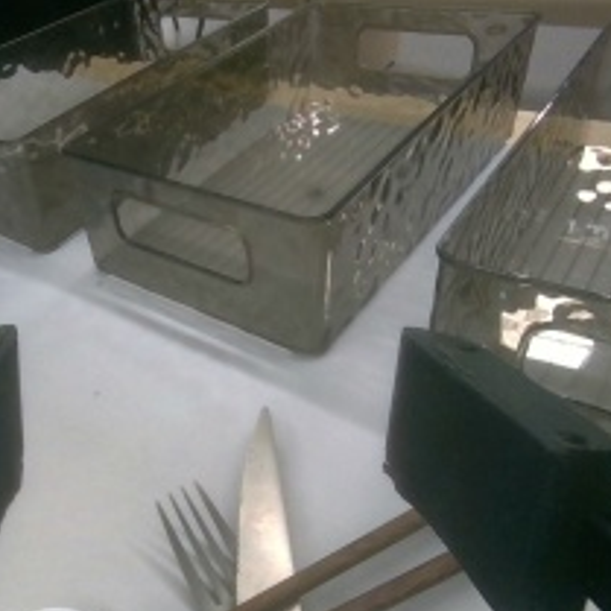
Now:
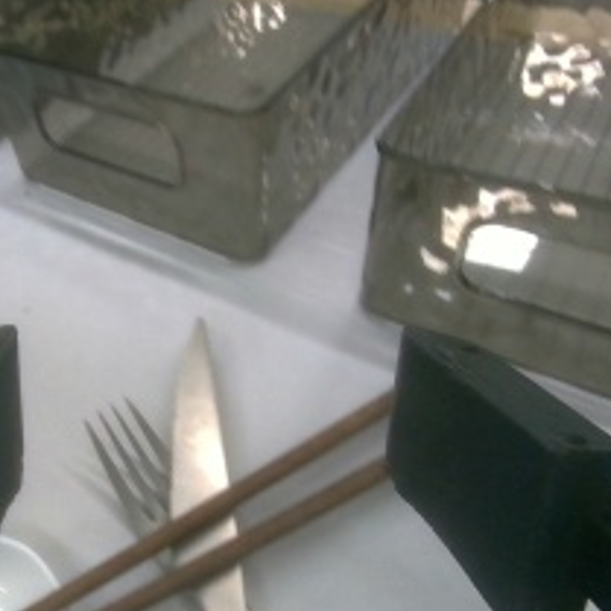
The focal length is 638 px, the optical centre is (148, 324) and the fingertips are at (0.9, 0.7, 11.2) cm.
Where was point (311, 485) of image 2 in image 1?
[375, 577]
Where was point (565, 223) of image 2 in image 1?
out of view
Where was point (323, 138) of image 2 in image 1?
[382, 242]
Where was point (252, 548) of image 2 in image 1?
out of view
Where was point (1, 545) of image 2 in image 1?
out of view
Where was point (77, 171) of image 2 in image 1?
[147, 264]
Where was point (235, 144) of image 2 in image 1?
[300, 246]
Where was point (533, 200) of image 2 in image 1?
[592, 308]
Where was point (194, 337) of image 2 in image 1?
[259, 425]
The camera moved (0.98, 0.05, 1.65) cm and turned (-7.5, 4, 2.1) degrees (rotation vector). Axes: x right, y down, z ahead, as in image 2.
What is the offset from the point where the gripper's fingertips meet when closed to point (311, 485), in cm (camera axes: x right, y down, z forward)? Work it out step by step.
In image 1: (375, 577)
Lens distortion: small, but there's too little parallax to triangulate reliably
Depth by eye ≈ 21.3 cm
Right of the camera = (x - centre x) · depth / focal length = (311 - 148) · 21.3 / 638 = 5.4 cm
Down from the camera = (y - centre y) · depth / focal length = (485 - 324) · 21.3 / 638 = 5.4 cm
Offset = (right, down, depth) - fingertips = (5.4, 5.4, 21.3) - (0.9, 0.7, 11.2) = (4.5, 4.7, 10.1) cm
Between the fingers? no
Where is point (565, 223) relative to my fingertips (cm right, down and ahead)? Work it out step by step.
In image 1: out of view, so can't triangulate
Depth by eye ≈ 18.3 cm
Right of the camera = (x - centre x) · depth / focal length = (565 - 148) · 18.3 / 638 = 12.0 cm
Down from the camera = (y - centre y) · depth / focal length = (223 - 324) · 18.3 / 638 = -2.9 cm
Offset = (right, down, depth) - fingertips = (12.0, -2.9, 18.3) - (0.9, 0.7, 11.2) = (11.1, -3.6, 7.1) cm
Between the fingers? no
